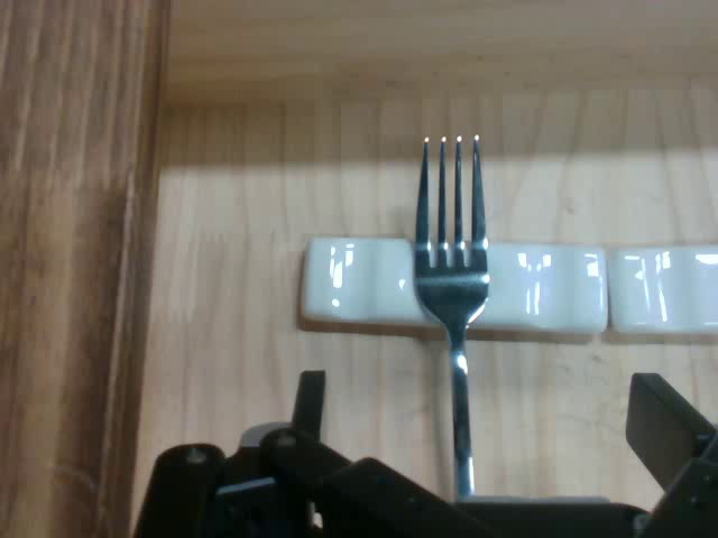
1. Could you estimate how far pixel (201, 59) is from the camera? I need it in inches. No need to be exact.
Around 11 inches.
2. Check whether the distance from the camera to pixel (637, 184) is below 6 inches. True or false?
False.
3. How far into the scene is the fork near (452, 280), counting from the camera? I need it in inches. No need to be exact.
Around 10 inches.
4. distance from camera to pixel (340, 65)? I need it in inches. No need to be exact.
Around 11 inches.
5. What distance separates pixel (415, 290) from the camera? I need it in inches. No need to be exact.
Around 10 inches.
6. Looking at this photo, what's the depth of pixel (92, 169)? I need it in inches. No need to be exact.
Around 7 inches.
